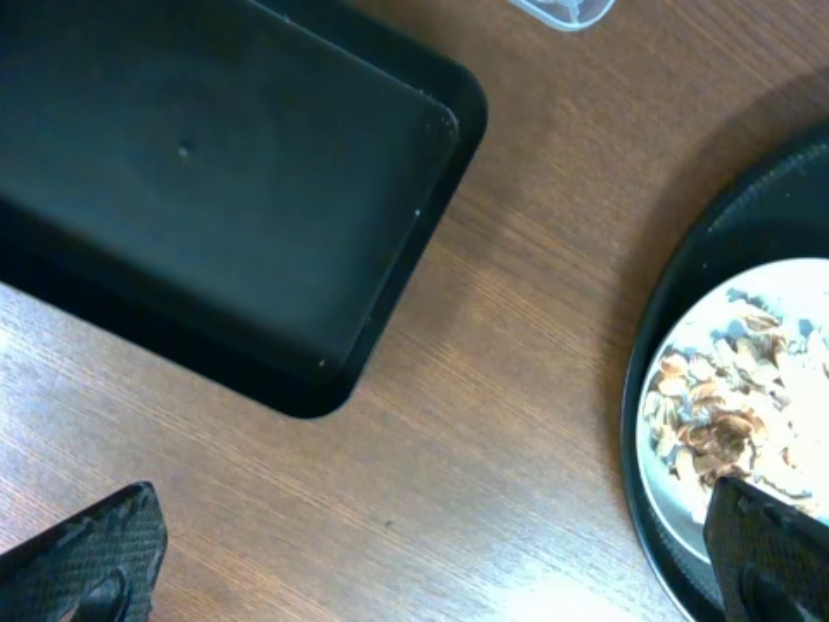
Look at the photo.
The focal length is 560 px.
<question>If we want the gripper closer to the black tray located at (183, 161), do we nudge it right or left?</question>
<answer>left</answer>
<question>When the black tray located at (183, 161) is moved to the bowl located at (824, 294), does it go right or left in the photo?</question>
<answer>right</answer>
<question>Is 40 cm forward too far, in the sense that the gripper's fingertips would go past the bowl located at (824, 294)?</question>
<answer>Yes</answer>
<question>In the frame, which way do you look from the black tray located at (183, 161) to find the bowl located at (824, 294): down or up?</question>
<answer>down</answer>
